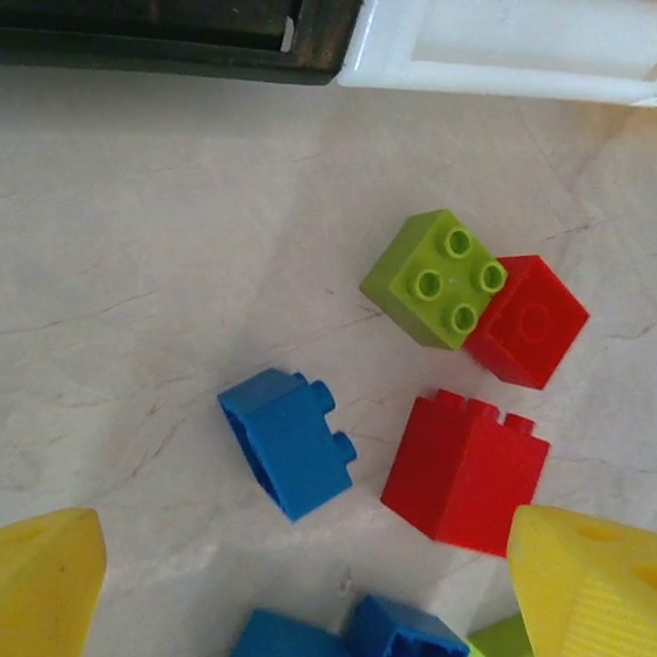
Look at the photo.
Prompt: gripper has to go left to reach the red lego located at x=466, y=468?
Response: no

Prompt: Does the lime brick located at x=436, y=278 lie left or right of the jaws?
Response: right

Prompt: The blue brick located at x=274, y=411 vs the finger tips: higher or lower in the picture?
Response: higher

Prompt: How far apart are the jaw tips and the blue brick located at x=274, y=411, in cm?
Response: 4.4 centimeters

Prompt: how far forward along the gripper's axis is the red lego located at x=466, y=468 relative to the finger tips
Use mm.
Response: 55 millimeters

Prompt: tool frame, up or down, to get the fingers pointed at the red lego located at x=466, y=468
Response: down

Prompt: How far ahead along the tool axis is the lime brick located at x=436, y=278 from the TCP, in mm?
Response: 80 millimeters

